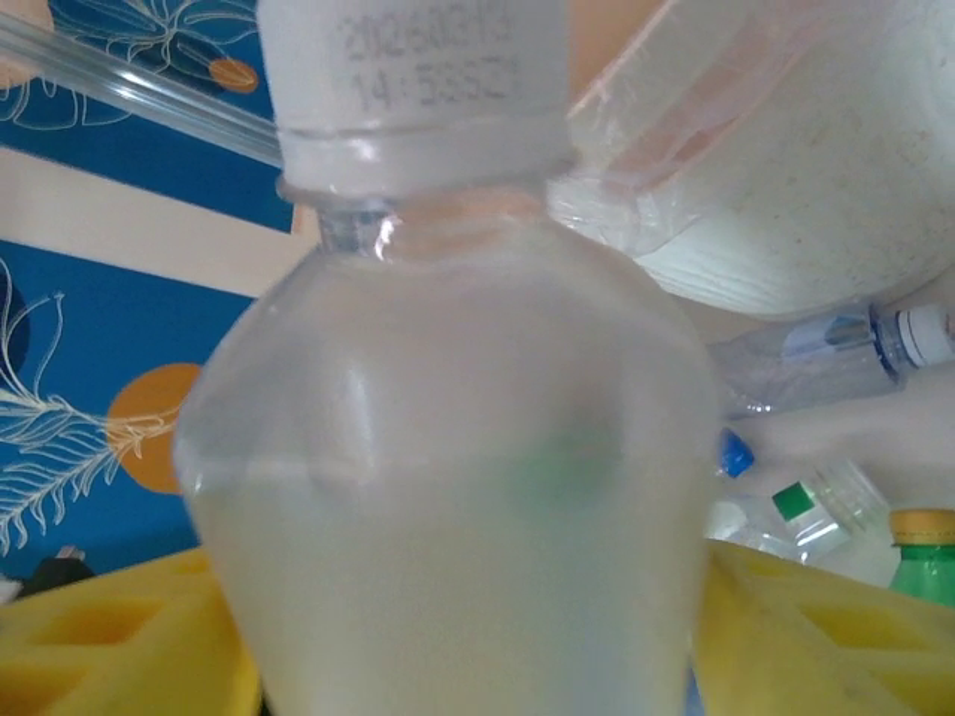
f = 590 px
1. Based on this wrist cam shot, is the green bottle left of where the TCP is now? Write 1 for yes and 0 for no.
0
2. how far forward along the tool axis is the green bottle relative to the finger tips
Answer in cm.
about 15.4 centimetres
